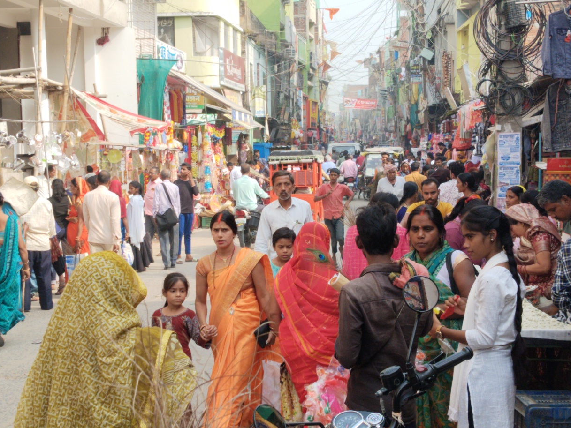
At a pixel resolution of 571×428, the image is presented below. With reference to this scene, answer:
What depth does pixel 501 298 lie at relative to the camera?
3.33m

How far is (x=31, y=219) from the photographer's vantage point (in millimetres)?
9216

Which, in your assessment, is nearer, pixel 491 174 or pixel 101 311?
pixel 101 311

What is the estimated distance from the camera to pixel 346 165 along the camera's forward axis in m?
22.4

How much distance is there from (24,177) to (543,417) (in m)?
9.16

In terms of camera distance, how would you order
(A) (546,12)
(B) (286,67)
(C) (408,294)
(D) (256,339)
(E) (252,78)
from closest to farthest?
(C) (408,294) → (D) (256,339) → (A) (546,12) → (E) (252,78) → (B) (286,67)

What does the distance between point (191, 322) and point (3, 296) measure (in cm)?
364

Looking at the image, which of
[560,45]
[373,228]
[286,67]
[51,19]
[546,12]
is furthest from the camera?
[286,67]

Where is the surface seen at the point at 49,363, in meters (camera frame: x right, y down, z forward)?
(-0.94, 0.60, 2.81)

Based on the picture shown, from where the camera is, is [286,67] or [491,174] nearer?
[491,174]

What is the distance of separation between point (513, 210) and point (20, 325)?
19.6 feet

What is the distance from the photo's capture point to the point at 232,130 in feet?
113

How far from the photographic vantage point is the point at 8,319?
24.4 feet

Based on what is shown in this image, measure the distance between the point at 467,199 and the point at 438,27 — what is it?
29439 millimetres

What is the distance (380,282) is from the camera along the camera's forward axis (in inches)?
130

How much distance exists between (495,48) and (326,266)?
9.32m

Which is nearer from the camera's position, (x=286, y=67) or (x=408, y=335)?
(x=408, y=335)

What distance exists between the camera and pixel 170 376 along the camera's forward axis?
2.87 meters

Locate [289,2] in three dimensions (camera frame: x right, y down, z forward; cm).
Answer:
(33, -1743, 5916)

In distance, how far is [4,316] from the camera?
743 centimetres

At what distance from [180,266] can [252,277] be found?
8577mm

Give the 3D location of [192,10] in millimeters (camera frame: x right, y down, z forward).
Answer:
(-4096, -8936, 31266)

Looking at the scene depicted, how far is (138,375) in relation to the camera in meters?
2.75
